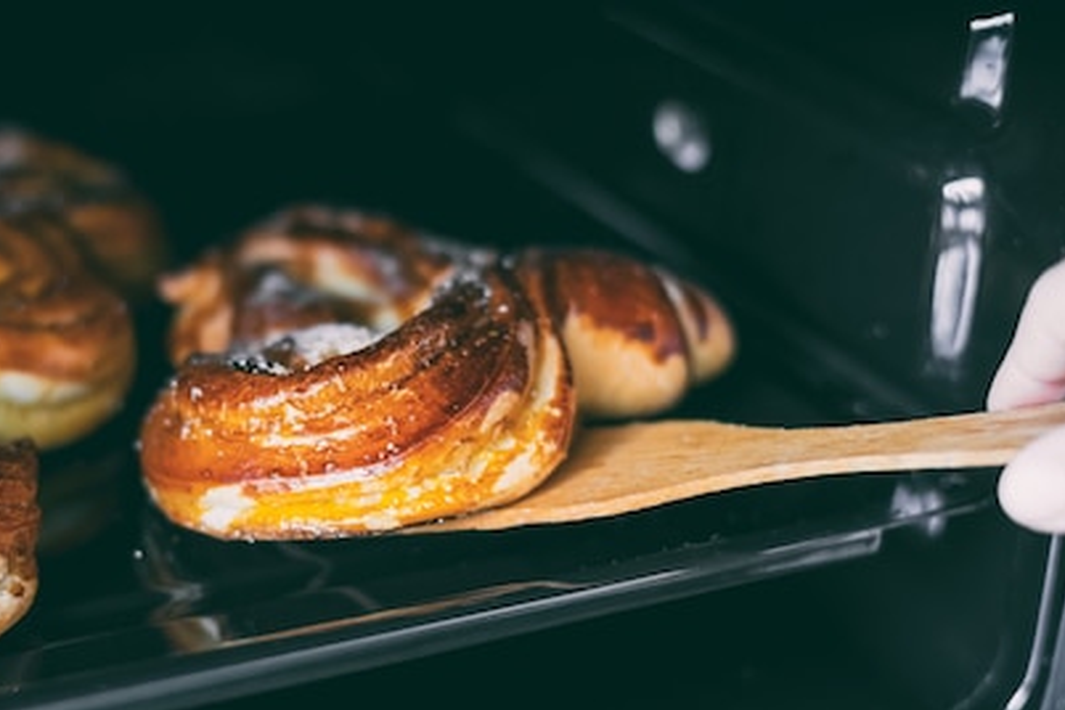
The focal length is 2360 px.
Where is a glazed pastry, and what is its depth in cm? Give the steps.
Pixel: (401, 372)
Edge pixels: (147, 414), (724, 319)
Span in pixels = √((724 - 147)² + (414 - 319)²) = 585 px
Real span ≈ 13.5 cm
Depth = focal length · real span / span in pixels = 2360 · 13.5 / 585 = 54.5 cm
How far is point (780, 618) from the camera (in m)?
0.597
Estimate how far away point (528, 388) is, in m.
0.538
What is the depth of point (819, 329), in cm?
60.8
